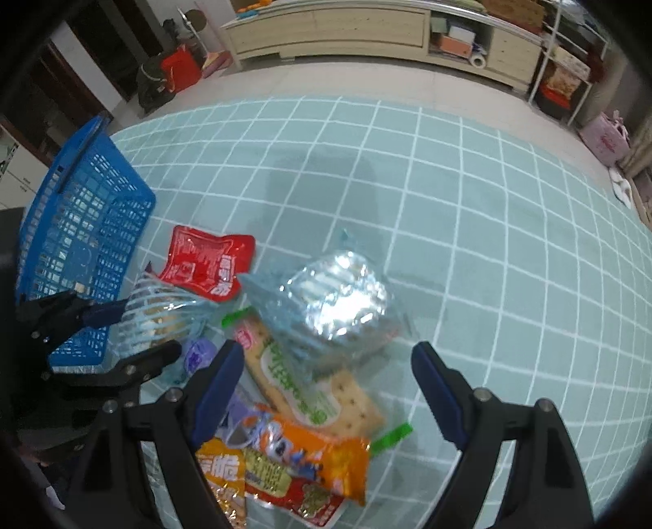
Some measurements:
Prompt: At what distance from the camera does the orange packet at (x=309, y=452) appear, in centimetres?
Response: 9.2 centimetres, roughly.

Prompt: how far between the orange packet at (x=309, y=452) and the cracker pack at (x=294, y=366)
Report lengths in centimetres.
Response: They're about 5.7 centimetres apart.

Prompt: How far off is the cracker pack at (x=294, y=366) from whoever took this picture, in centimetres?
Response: 14.2 centimetres.

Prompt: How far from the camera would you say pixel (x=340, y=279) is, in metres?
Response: I'd say 0.139 metres.

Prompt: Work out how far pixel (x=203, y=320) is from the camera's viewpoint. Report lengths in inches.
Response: Estimated at 6.6 inches.

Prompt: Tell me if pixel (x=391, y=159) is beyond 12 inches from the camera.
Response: Nope.

